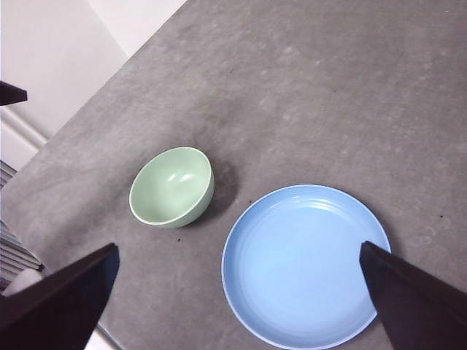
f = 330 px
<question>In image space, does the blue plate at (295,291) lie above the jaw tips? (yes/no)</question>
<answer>no</answer>
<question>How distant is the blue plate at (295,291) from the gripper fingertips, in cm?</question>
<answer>29 cm</answer>
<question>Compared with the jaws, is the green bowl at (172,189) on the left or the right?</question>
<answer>left</answer>
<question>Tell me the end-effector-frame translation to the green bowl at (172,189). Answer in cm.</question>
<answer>11 cm to the left / 15 cm down / 40 cm forward</answer>
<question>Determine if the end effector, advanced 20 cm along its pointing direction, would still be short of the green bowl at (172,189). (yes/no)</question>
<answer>yes</answer>
